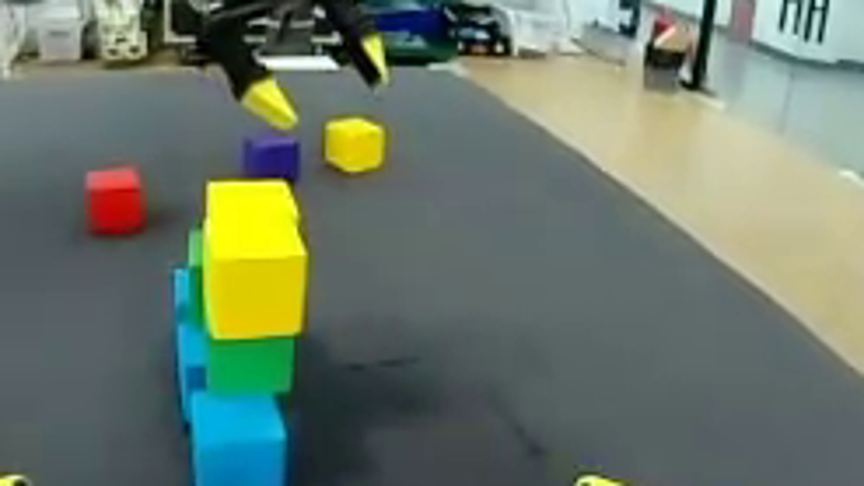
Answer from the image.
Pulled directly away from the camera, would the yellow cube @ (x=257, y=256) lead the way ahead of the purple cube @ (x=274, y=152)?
No

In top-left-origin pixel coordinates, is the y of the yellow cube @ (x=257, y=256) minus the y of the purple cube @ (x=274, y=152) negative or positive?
Positive

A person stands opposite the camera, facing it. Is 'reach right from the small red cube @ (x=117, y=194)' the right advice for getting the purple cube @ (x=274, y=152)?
No

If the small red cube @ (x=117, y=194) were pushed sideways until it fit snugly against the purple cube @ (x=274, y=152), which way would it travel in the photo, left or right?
Right

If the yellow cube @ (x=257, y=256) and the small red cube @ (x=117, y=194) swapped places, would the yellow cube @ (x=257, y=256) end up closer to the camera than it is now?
No

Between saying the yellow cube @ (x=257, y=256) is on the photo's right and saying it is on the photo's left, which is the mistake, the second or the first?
The first

